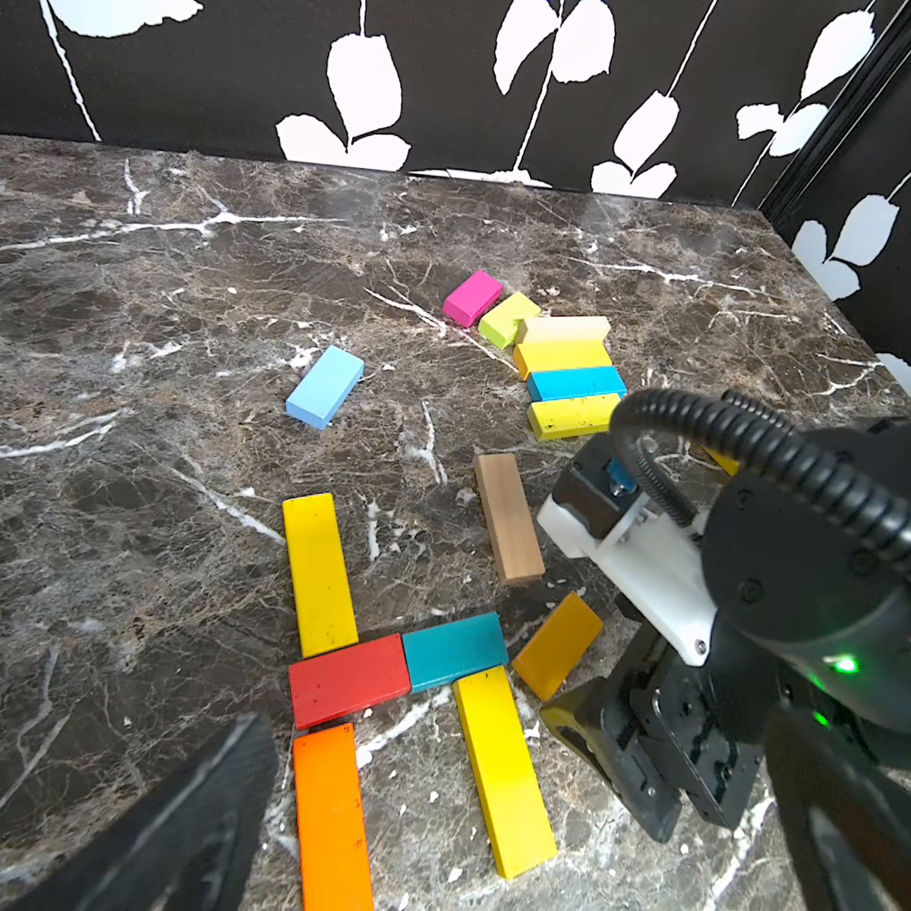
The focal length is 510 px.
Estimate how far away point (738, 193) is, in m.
0.815
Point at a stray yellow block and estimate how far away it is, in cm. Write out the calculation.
Pixel: (518, 827)
Opposite edges: (476, 780), (531, 764)
Size in pixels = √((531 - 476)² + (780 - 764)²) = 57 px
Real size ≈ 3.1 cm
Distance = focal length × real size / size in pixels = 510 × 3.1 / 57 = 27.7 cm
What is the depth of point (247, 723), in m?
0.089
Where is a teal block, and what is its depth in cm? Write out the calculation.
Pixel: (458, 650)
Opposite edges: (407, 664), (503, 639)
Size in pixels = √((503 - 407)² + (664 - 639)²) = 99 px
Real size ≈ 5.9 cm
Distance = focal length × real size / size in pixels = 510 × 5.9 / 99 = 30.4 cm
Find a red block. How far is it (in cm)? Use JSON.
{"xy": [351, 678], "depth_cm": 27.6}
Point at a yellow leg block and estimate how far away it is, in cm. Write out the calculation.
Pixel: (568, 631)
Opposite edges: (527, 685), (588, 607)
Size in pixels = √((588 - 527)² + (685 - 607)²) = 99 px
Real size ≈ 6.1 cm
Distance = focal length × real size / size in pixels = 510 × 6.1 / 99 = 31.4 cm
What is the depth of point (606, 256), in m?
0.604
